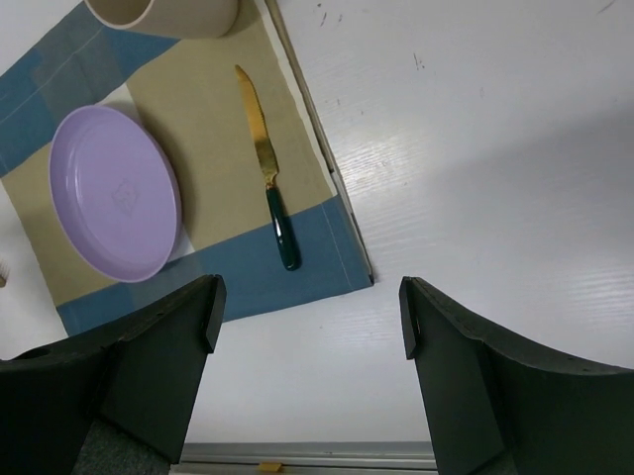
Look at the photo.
[INFO] the surface at column 334, row 306 range from camera: 38.2 cm.
[INFO] Distance (the surface at column 197, row 428, the surface at column 330, row 34): 50.3 cm.
[INFO] the surface at column 120, row 151 to the surface at column 567, row 134 dist: 43.4 cm.
[INFO] the surface at column 303, row 43 distance from viewpoint: 32.8 cm.
[INFO] camera-to-surface at column 197, row 428 distance: 51.9 cm.
[INFO] the surface at column 12, row 172 distance to camera: 52.7 cm.
[INFO] the surface at column 567, row 134 distance from viewpoint: 27.2 cm.
[INFO] 3D distance between the surface at column 303, row 43 and the surface at column 334, row 306: 24.1 cm.
